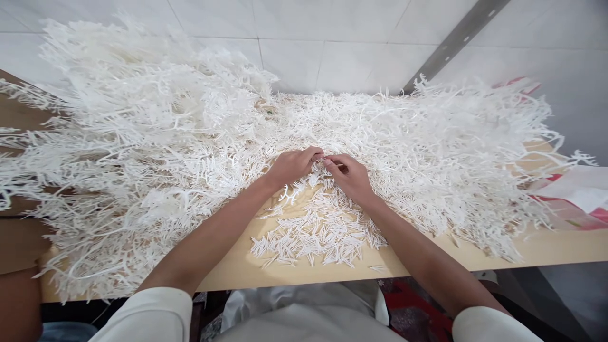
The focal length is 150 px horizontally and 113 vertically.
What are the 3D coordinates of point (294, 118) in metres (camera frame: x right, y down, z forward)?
(-0.008, -0.183, 0.393)

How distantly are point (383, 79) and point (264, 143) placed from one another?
1.414 feet

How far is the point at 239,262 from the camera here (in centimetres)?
26.4

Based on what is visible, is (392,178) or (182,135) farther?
(392,178)

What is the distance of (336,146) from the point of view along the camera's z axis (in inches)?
14.31

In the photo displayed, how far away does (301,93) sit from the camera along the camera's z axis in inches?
18.20

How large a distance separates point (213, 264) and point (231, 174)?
19.9 centimetres

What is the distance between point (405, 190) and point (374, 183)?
0.217 ft

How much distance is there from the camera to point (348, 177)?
0.28 metres

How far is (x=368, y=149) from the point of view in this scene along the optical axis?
359 millimetres

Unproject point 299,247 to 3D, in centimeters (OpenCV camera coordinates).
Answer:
(0.4, 18.5, 27.6)

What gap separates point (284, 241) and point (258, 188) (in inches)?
5.37

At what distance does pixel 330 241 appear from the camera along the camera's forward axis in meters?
0.28

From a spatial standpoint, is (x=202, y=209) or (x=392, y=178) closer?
(x=202, y=209)

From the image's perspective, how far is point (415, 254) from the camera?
9.50 inches

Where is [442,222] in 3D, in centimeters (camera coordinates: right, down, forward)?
(29.8, 14.0, 30.8)

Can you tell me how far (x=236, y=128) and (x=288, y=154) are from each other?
0.360 feet

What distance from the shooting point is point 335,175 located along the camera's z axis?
0.29 metres

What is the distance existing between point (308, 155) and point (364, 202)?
15.2cm

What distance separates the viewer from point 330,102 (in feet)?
1.44
